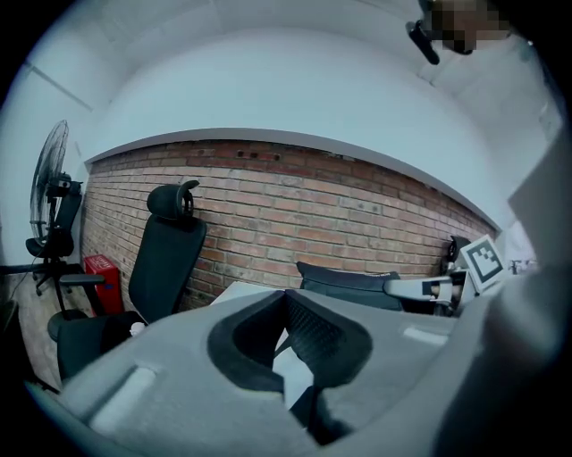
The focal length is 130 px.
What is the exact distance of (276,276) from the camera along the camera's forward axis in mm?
594

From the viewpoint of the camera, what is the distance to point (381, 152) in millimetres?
480

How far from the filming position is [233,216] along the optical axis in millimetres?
608

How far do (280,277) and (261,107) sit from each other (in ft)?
2.584

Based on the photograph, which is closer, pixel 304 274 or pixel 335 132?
pixel 304 274

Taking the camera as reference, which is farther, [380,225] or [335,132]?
[380,225]

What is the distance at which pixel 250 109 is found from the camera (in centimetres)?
49.1

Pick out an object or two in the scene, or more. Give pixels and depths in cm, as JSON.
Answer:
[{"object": "bag", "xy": [344, 280], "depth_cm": 28.3}]

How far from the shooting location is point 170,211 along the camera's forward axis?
0.397 m

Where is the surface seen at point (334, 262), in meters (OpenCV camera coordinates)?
(0.229, 0.172, 0.596)

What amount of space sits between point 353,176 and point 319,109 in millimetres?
361

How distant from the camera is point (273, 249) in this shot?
0.600 meters

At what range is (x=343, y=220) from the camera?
0.607 metres

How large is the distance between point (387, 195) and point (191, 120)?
43.01 inches

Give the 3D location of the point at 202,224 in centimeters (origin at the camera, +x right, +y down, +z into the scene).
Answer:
(-26.3, -0.6, 38.7)

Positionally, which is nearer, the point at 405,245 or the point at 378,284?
the point at 378,284

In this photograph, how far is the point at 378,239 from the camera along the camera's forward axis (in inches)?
23.70

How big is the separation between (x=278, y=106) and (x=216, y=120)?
29.2cm
